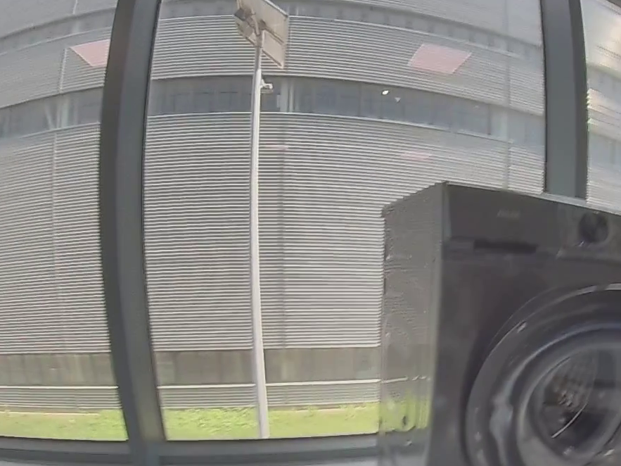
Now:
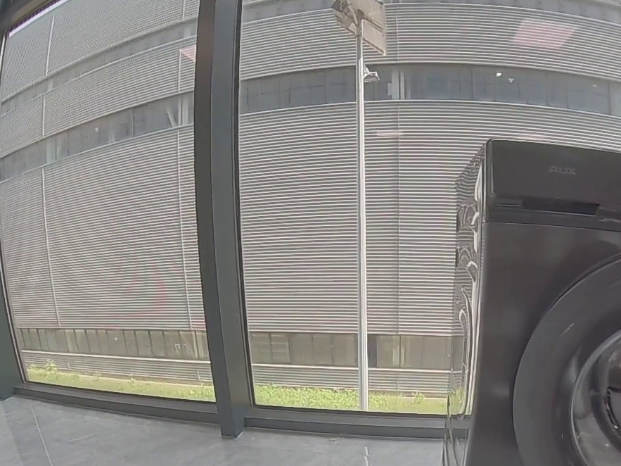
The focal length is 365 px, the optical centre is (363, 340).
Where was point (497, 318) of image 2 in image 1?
[449, 349]
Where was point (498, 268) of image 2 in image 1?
[451, 303]
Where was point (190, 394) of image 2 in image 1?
[85, 430]
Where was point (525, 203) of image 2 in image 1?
[476, 244]
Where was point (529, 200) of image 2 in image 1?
[479, 241]
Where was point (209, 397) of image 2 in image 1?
[117, 435]
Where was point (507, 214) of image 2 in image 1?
[459, 254]
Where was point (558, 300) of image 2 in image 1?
[503, 331]
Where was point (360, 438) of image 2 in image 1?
out of view
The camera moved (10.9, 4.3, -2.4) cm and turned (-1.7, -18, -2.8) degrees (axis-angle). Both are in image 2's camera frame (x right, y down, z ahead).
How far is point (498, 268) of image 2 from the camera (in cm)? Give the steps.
Match in image 1: (451, 303)
Lens distortion: too large to triangulate
Depth ≈ 51.4 cm
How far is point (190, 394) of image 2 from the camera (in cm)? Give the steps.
Match in image 1: (85, 430)
Lens distortion: too large to triangulate
Depth ≈ 141.5 cm
